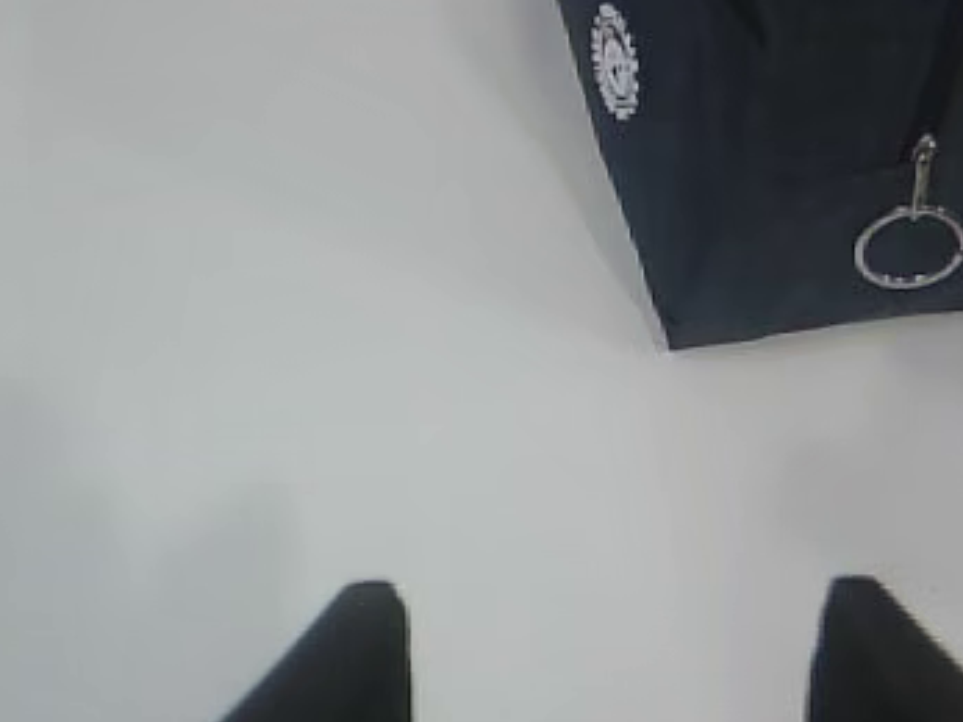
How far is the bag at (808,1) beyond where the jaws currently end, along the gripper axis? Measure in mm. About 224 millimetres.
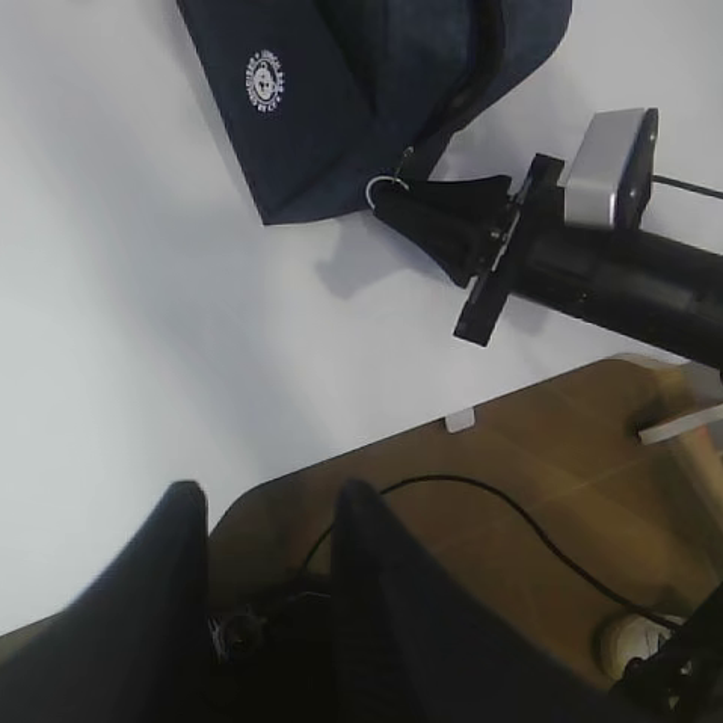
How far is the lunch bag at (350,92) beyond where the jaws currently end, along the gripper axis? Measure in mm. About 318 millimetres.
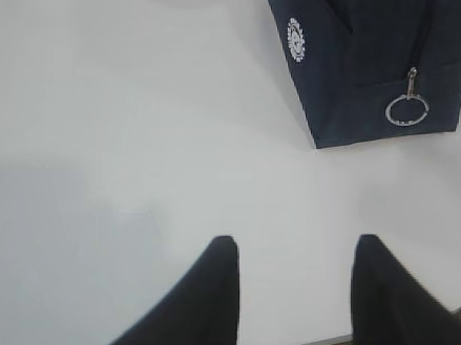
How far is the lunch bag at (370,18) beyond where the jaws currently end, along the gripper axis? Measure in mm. About 224 millimetres.
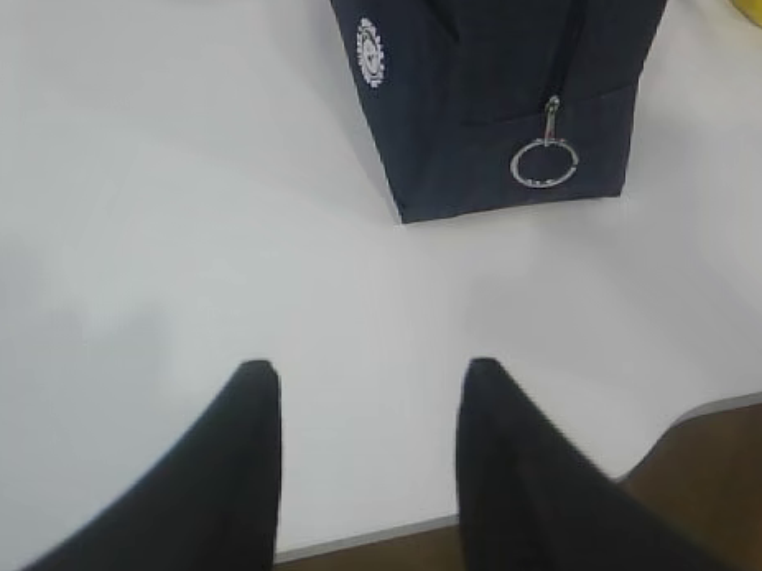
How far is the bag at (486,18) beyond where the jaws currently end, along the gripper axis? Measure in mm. About 224 millimetres.
